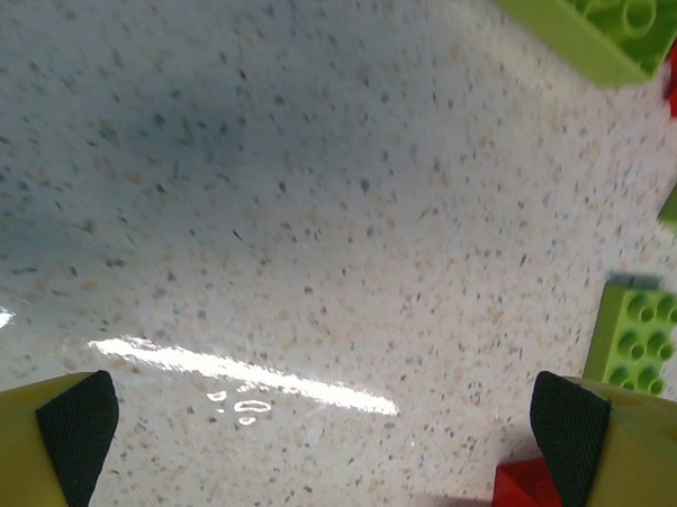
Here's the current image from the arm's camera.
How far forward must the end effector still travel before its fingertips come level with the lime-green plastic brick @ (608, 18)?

Roughly 9.0 cm.

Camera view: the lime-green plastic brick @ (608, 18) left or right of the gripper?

Right.

